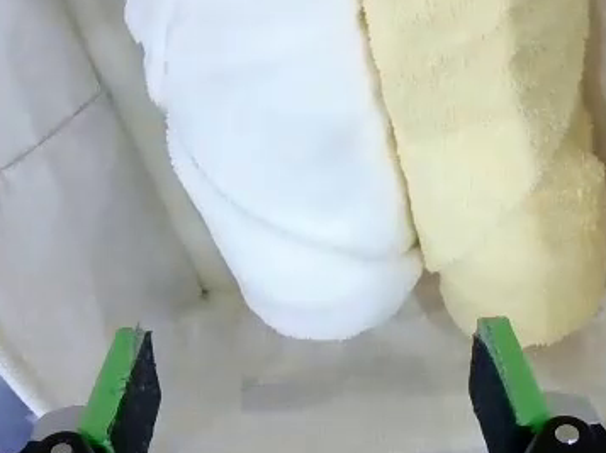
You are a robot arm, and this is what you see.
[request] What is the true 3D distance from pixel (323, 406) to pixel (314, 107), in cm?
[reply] 14.1 centimetres
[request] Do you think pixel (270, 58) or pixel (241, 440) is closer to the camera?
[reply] Pixel (270, 58)
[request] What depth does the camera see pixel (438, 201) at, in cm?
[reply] 21.8 centimetres
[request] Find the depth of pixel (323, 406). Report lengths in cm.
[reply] 27.2 centimetres
